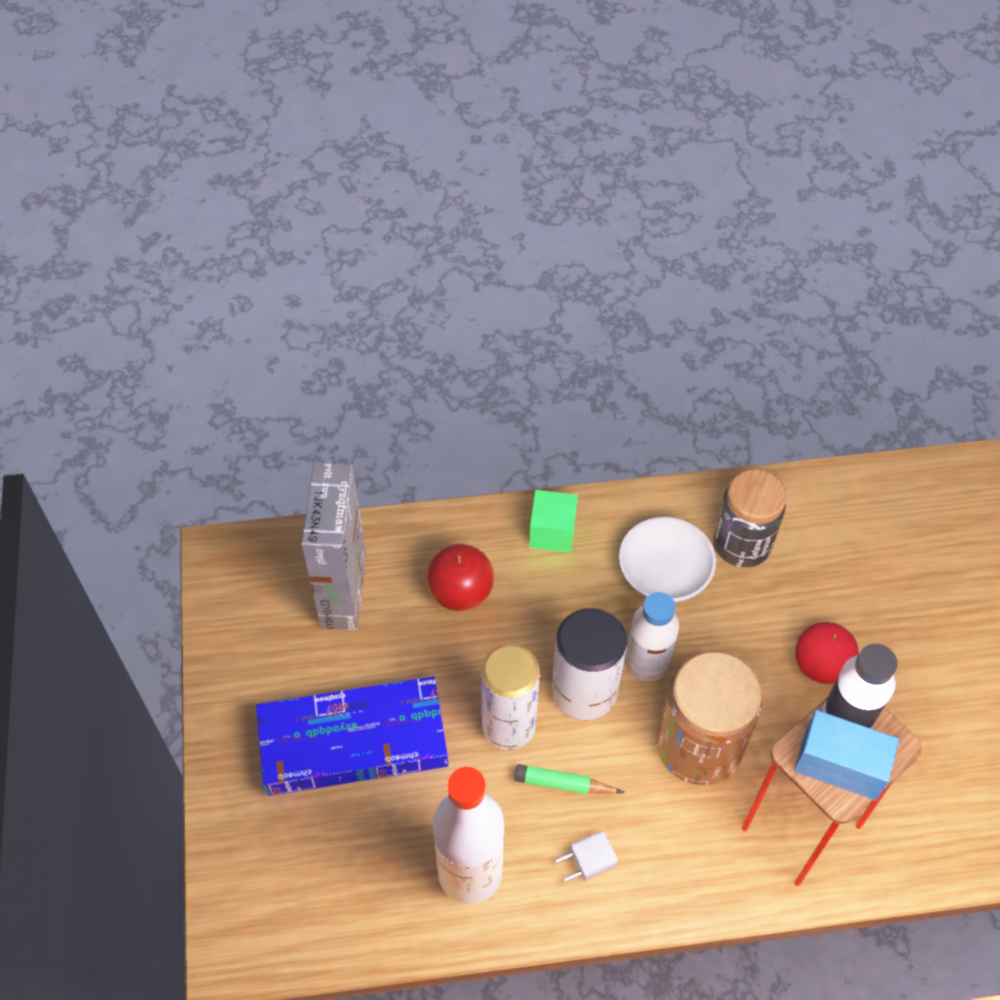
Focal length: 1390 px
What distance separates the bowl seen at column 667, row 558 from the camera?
1.47 meters
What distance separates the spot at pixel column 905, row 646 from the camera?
1.42 meters
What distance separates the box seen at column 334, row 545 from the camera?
1.28 meters
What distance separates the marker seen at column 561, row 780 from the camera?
1.32 meters
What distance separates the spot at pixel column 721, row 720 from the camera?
1.23 meters
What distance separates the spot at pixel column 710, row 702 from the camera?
1.24 meters
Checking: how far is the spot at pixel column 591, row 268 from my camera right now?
2.89 meters
